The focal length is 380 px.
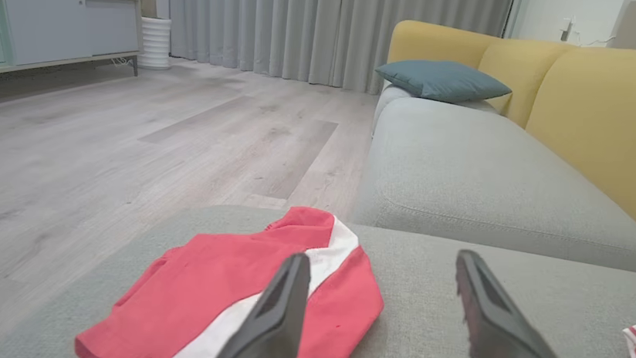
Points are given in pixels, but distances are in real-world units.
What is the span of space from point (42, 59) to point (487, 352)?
258.7 cm

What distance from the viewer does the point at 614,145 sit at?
856 millimetres

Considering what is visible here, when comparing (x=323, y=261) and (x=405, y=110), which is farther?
(x=405, y=110)

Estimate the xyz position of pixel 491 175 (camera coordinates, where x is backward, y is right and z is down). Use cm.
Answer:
(-71.1, 34.1, -1.0)

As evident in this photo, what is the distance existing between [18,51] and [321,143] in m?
1.46

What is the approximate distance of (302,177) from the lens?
5.132 feet

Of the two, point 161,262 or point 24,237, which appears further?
point 24,237

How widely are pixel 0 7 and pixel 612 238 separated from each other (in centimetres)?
246.0

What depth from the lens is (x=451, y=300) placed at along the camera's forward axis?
0.32 metres

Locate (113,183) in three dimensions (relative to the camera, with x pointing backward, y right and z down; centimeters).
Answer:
(-134.2, -65.8, 2.0)

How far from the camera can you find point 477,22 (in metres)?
3.35

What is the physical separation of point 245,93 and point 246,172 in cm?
152.4

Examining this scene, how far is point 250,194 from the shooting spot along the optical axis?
1.36 metres

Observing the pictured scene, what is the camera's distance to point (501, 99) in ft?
5.98

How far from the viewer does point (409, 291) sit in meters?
0.33

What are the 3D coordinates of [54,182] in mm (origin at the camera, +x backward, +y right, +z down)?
(-1306, -816, 17)

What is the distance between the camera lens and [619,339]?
0.28 metres

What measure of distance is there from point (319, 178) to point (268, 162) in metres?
0.24

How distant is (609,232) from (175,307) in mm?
685

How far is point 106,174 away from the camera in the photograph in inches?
54.83

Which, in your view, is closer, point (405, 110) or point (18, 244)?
point (18, 244)

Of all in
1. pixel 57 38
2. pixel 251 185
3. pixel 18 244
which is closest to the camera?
pixel 18 244

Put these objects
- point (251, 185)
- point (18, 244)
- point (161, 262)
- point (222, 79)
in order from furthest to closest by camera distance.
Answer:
point (222, 79) > point (251, 185) > point (18, 244) > point (161, 262)
